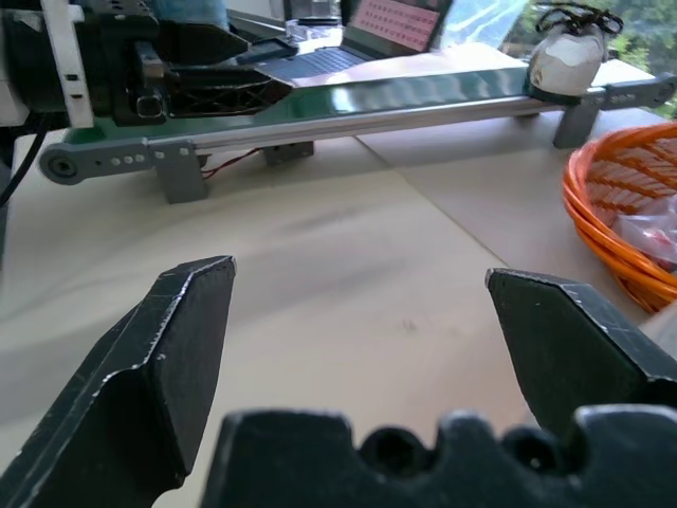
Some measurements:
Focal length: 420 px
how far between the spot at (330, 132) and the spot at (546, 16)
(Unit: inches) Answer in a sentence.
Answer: I'd say 10.2 inches.
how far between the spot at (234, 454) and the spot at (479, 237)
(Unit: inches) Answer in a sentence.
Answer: I'd say 13.4 inches.
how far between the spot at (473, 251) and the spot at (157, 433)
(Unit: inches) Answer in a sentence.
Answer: I'd say 12.5 inches.
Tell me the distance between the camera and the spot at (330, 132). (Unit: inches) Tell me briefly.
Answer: Approximately 16.2 inches.
